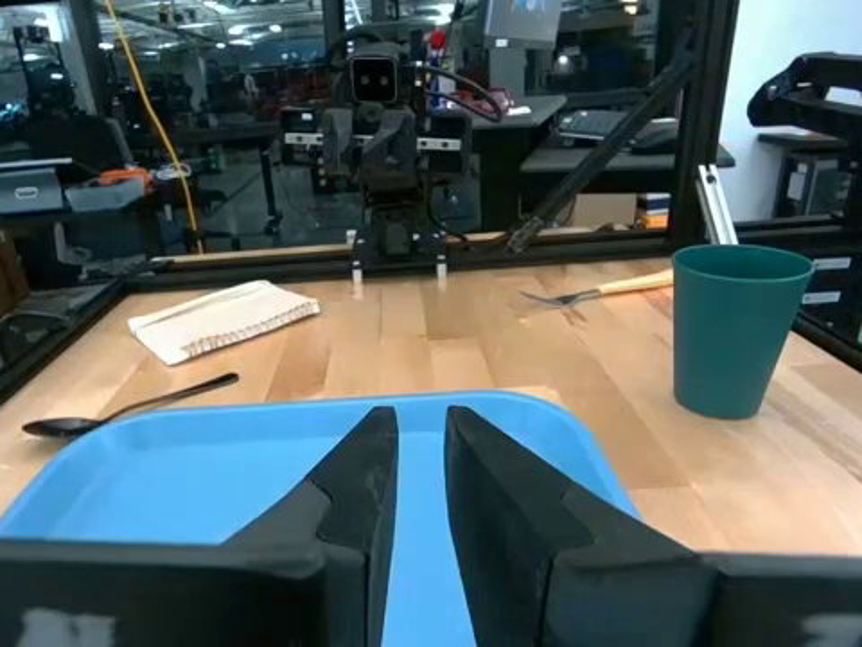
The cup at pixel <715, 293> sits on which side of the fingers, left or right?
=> right
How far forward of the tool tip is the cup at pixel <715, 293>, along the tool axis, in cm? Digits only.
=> 27.2
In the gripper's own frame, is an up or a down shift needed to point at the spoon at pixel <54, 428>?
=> down
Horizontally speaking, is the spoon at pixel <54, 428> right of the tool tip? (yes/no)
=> No
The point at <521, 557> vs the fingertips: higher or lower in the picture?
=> Lower
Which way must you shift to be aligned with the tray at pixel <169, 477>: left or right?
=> left
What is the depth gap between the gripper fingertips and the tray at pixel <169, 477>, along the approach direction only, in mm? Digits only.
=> 244
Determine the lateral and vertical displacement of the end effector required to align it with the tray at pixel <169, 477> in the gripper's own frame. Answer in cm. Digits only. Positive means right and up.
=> (-14.5, -17.7)
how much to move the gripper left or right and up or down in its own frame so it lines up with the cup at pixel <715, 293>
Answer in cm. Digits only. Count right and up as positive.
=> (22.2, -5.3)
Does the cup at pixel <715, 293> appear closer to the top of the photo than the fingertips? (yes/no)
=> Yes
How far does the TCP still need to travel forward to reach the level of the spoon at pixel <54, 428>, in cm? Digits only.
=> 29.5
